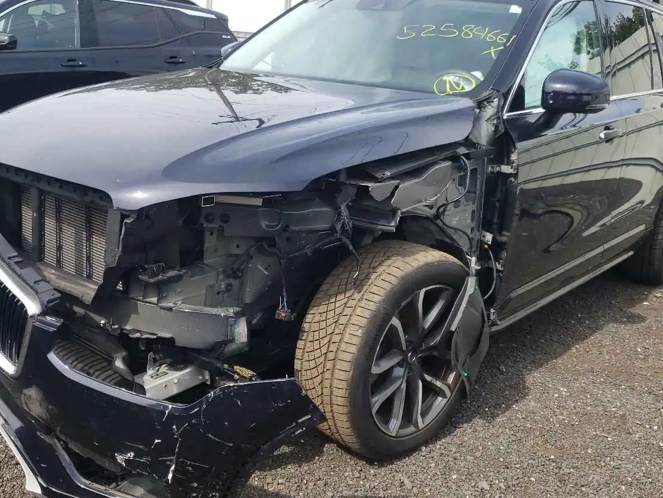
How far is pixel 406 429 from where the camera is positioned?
3025 mm

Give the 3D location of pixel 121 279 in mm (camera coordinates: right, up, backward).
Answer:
(-668, -98, -2345)

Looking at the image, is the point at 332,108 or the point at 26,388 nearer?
the point at 26,388

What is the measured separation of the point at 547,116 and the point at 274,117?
1367 millimetres

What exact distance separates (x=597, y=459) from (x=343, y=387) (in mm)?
1303

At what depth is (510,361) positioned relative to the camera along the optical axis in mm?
4056

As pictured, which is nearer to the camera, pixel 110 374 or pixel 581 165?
pixel 110 374

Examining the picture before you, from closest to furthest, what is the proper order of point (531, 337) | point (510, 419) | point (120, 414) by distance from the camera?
point (120, 414), point (510, 419), point (531, 337)

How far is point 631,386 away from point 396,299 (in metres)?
1.88

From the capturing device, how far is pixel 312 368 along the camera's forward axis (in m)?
2.67

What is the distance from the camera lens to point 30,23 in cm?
703

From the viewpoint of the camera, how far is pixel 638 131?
437 centimetres

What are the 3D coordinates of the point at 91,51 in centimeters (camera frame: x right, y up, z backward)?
(-235, 192, -727)

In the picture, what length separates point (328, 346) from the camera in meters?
2.65

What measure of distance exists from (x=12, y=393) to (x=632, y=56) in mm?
3912

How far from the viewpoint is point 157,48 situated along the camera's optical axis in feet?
25.2

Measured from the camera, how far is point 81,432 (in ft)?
7.48

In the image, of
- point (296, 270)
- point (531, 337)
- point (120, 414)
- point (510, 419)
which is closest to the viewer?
point (120, 414)

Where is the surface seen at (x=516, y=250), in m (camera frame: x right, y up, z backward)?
(0.86, -0.01, -3.43)

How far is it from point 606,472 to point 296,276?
1589 millimetres

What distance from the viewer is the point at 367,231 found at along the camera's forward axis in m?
2.87

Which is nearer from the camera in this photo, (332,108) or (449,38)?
(332,108)

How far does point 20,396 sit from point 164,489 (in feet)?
1.89
